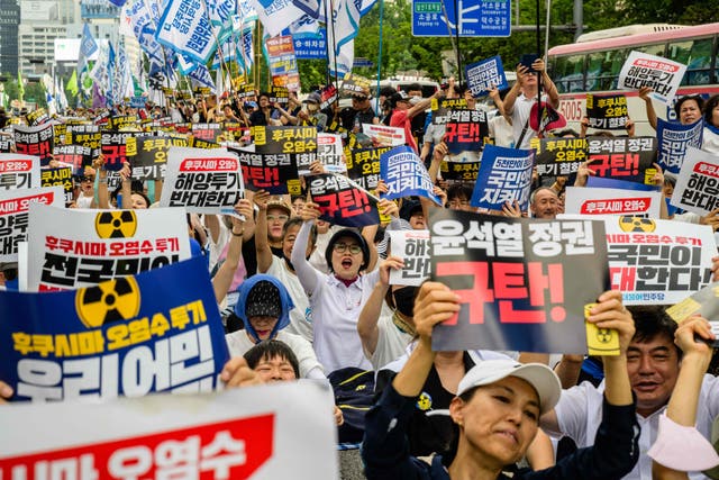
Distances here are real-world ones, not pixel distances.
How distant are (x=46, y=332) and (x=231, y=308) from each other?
393 cm

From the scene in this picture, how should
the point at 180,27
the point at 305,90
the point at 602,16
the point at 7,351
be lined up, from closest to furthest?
the point at 7,351
the point at 180,27
the point at 602,16
the point at 305,90

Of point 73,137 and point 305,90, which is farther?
point 305,90

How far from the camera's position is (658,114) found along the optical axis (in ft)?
65.4

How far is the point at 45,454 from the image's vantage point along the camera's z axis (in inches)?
86.4

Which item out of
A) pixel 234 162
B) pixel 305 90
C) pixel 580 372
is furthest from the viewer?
pixel 305 90

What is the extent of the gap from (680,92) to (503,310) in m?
18.3

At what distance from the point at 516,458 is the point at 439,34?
17502mm

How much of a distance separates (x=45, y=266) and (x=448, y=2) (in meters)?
15.4

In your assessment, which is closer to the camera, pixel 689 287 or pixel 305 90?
pixel 689 287

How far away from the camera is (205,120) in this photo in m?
22.6

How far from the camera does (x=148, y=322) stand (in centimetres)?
317

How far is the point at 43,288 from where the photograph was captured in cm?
454

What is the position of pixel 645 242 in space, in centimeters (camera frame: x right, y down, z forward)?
(121, 1, 470)

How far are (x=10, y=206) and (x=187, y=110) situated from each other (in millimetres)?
22743

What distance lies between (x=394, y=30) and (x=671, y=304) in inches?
2169

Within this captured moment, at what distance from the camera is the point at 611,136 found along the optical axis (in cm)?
903

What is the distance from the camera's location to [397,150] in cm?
814

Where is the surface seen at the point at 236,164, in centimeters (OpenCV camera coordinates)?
(-81, -49, 731)

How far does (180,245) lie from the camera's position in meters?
4.82

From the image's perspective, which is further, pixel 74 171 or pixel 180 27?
pixel 180 27

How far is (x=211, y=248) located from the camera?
791cm

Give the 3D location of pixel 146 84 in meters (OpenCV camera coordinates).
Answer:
(-10.28, -7.49, 53.84)
